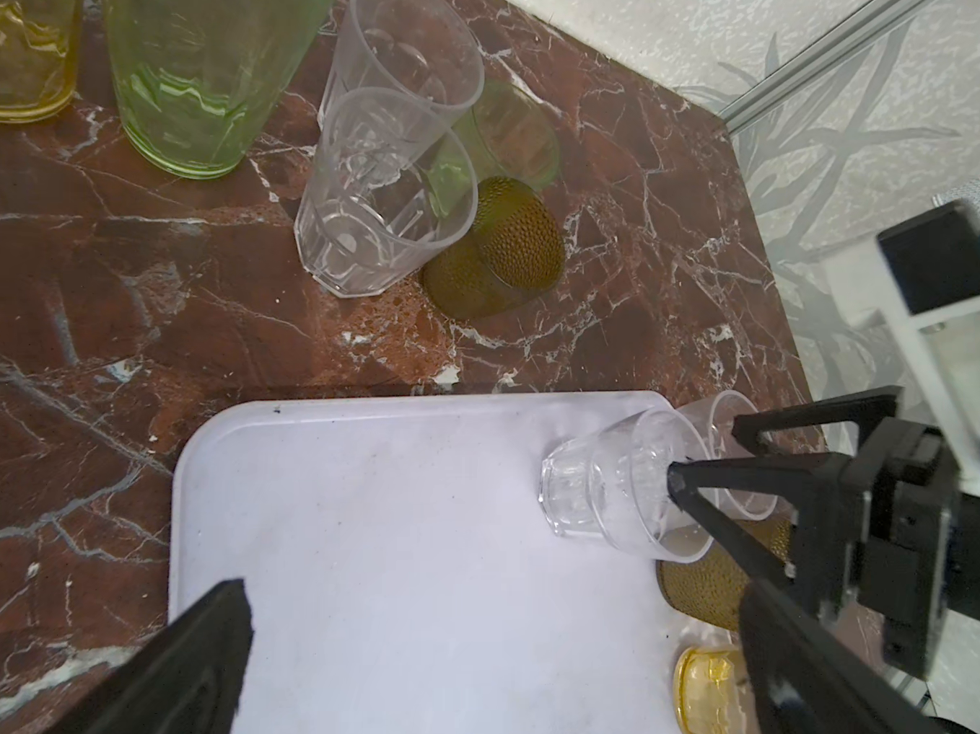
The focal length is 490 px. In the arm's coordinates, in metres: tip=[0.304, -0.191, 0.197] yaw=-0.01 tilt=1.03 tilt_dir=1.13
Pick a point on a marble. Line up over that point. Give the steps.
Marble: pixel (56, 301)
Going straight down, the gripper lands at: (270, 589)
Offset right in the picture ~ -0.110 m
Offset up in the picture ~ 0.112 m
Picture right, in the arm's axes = (cos(yaw), sin(yaw)) = (cos(-0.01), sin(-0.01)) = (1.000, -0.010)
Picture up, in the arm's axes = (-sin(yaw), cos(yaw)) = (0.010, 1.000)
Move = offset right * picture right + offset up * picture up = -0.110 * (1.000, -0.010) + 0.112 * (0.010, 1.000) = (-0.109, 0.113) m
New position = tip + move = (0.304, -0.191) + (-0.109, 0.113) = (0.195, -0.078) m
Distance to move = sqrt((-0.109)**2 + 0.113**2) = 0.157 m
Lined up before moving (within 0.02 m)? 0.157 >= 0.02, so no
